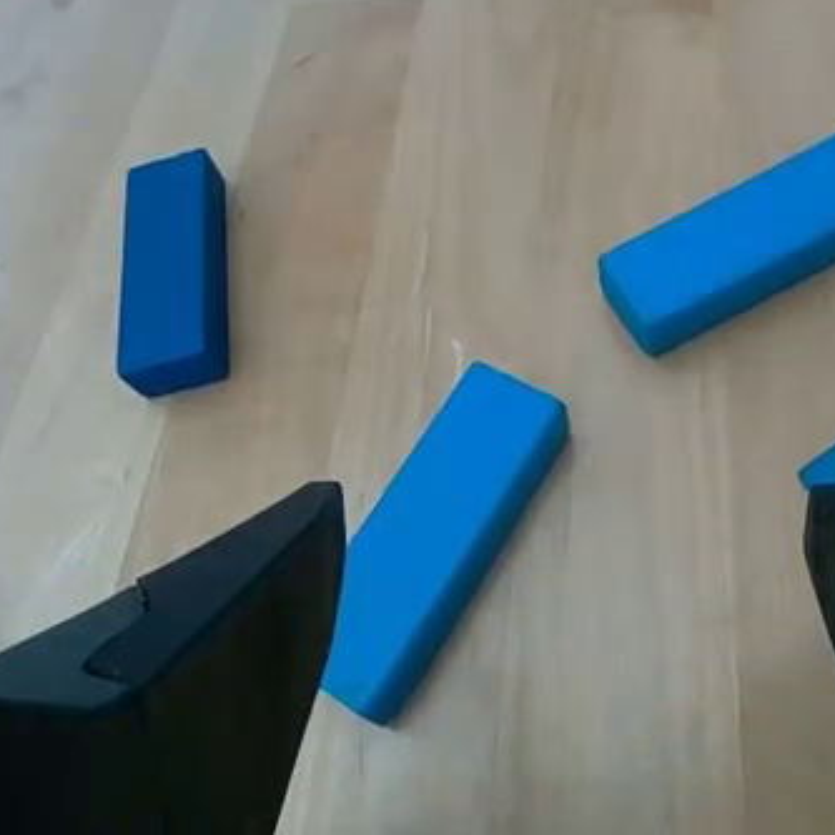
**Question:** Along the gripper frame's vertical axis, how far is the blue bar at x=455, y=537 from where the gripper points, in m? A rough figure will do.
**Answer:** 0.03 down

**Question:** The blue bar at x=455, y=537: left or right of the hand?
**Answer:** left

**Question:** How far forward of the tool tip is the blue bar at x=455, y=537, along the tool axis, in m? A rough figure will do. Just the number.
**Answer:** 0.05

